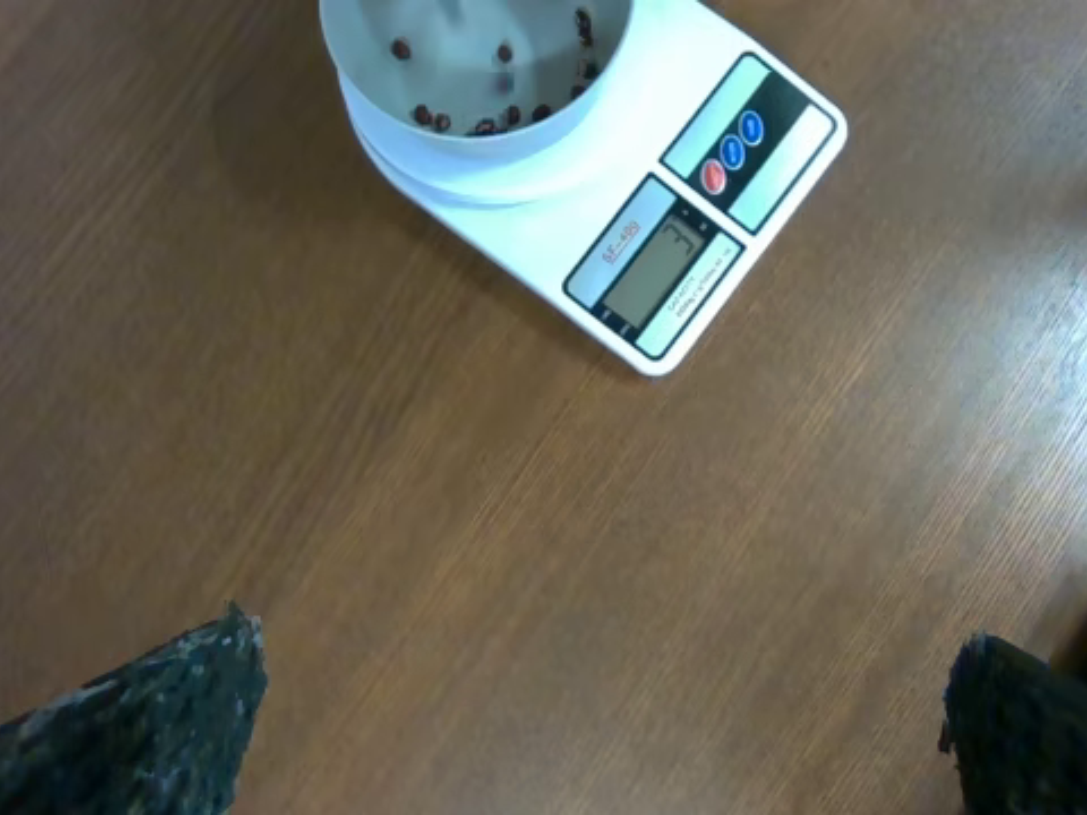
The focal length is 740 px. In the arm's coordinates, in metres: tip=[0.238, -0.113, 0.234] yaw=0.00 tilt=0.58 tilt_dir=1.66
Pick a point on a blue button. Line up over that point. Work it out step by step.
Blue button: pixel (755, 127)
Where the gripper would land: (643, 544)
Offset right in the picture ≈ 0.049 m
Offset up in the picture ≈ 0.190 m
Picture right, in the arm's axes = (cos(yaw), sin(yaw)) = (cos(0.00), sin(0.00)) = (1.000, 0.000)
Picture up, in the arm's axes = (-sin(yaw), cos(yaw)) = (0.000, 1.000)
Move = offset right * picture right + offset up * picture up = 0.049 * (1.000, 0.000) + 0.190 * (0.000, 1.000) = (0.049, 0.190) m
Target = tip + move = (0.238, -0.113) + (0.049, 0.190) = (0.287, 0.077) m
Length of the move = sqrt(0.049^2 + 0.190^2) = 0.196 m
Lined up to begin with (within 0.02 m)? 0.196 >= 0.02, so no
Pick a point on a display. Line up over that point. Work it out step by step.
Display: pixel (639, 293)
Where the gripper would land: (643, 544)
Offset right in the picture ≈ -0.003 m
Offset up in the picture ≈ 0.112 m
Picture right, in the arm's axes = (cos(yaw), sin(yaw)) = (cos(0.00), sin(0.00)) = (1.000, 0.000)
Picture up, in the arm's axes = (-sin(yaw), cos(yaw)) = (0.000, 1.000)
Move = offset right * picture right + offset up * picture up = -0.003 * (1.000, 0.000) + 0.112 * (0.000, 1.000) = (-0.003, 0.112) m
Target = tip + move = (0.238, -0.113) + (-0.003, 0.112) = (0.235, -0.001) m
Length of the move = sqrt((-0.003)^2 + 0.112^2) = 0.112 m
Lined up to begin with (within 0.02 m)? 0.112 >= 0.02, so no
